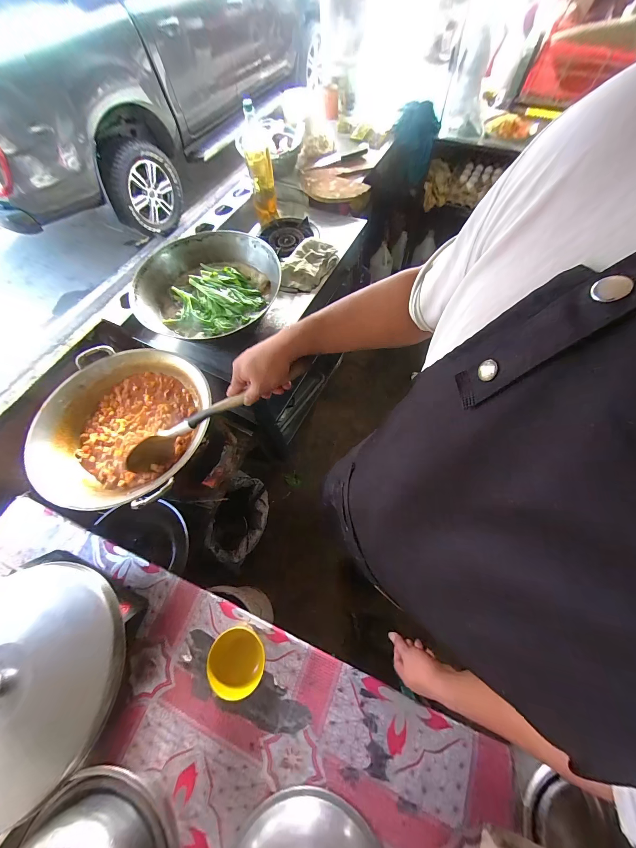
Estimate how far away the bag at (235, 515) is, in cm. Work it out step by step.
Endpoints: (261, 481), (214, 562)
Physical span ≈ 43.2 cm
Span in the image = √((261 − 214)² + (562 − 481)²) = 94 px
Focal length ≈ 280 px
Distance = focal length × physical span ÷ span in the image = 280 × 43.2 ÷ 94 = 128.7 cm
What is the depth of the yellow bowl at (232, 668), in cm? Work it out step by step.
Endpoints: (237, 626), (237, 702)
Physical span ≈ 15.9 cm
Span in the image = 702 − 626 = 76 px
Distance = focal length × physical span ÷ span in the image = 280 × 15.9 ÷ 76 = 58.6 cm
